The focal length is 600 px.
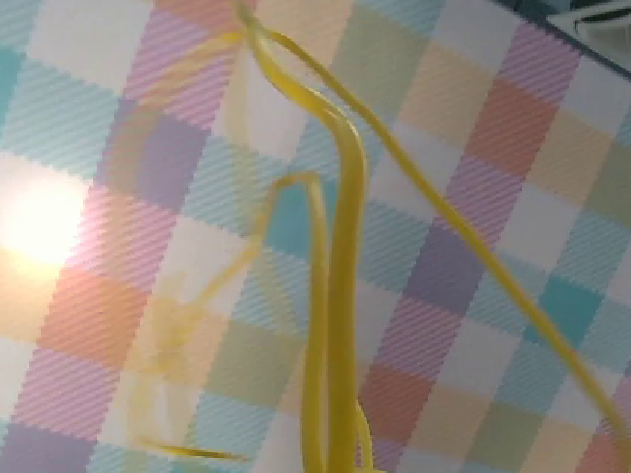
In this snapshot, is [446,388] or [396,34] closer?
[396,34]

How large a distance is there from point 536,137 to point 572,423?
0.385 m

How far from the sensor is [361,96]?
2.053ft

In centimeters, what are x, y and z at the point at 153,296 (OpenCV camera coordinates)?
(-16.6, 6.2, 61.6)

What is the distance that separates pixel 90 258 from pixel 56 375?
0.128m

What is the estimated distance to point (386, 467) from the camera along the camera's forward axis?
716 mm

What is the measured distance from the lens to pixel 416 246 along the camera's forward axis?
2.199 ft

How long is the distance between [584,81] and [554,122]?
57 mm

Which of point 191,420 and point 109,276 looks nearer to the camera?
point 109,276

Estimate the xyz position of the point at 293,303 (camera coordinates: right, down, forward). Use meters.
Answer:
(-0.024, 0.075, 0.651)

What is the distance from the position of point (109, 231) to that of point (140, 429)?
219 mm

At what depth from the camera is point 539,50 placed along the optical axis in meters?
0.657

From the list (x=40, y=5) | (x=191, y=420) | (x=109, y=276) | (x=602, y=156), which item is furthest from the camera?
(x=602, y=156)

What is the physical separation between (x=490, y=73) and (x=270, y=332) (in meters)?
0.370

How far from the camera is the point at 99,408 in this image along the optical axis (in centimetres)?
62.4

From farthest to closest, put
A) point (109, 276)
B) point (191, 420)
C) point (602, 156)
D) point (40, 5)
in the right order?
point (602, 156), point (191, 420), point (109, 276), point (40, 5)

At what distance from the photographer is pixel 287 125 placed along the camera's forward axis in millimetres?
615

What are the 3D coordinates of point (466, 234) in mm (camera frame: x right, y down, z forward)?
(174, -2, 681)

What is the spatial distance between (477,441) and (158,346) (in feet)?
1.362

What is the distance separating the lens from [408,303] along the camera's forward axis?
681 millimetres

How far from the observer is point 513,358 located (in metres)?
0.727

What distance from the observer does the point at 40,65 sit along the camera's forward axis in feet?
1.827

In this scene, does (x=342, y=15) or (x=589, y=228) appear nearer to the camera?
(x=342, y=15)
